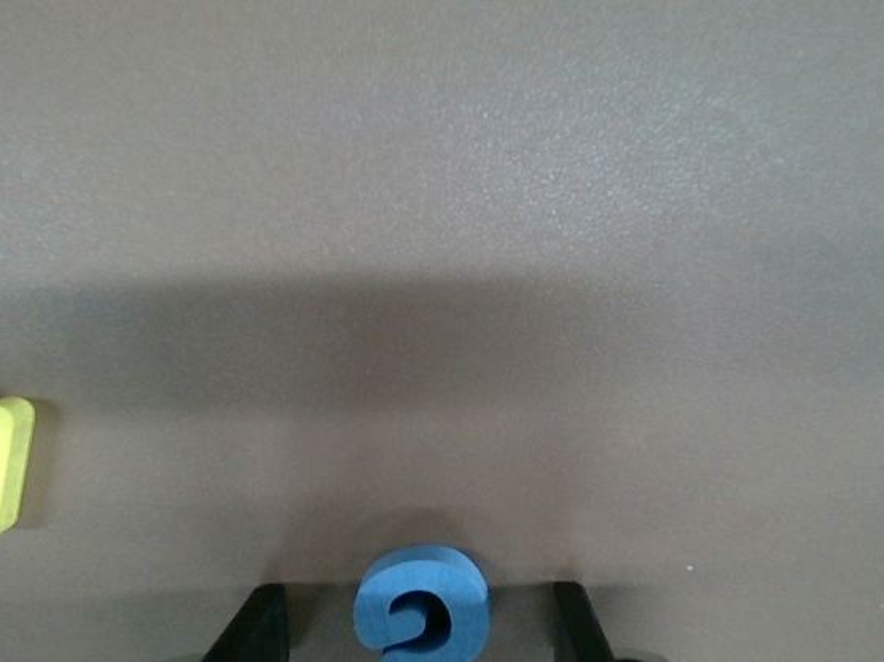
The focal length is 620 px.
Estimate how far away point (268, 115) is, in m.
0.13
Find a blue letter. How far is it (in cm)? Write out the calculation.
Pixel: (421, 613)
Opposite edges: (352, 613), (489, 613)
Size in the image = 489 - 352 = 137 px
Real size: about 3.1 cm
Depth = focal length * real size / size in the image = 620 * 3.1 / 137 = 14.0 cm
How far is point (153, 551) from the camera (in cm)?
14.6
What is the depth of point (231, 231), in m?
0.13
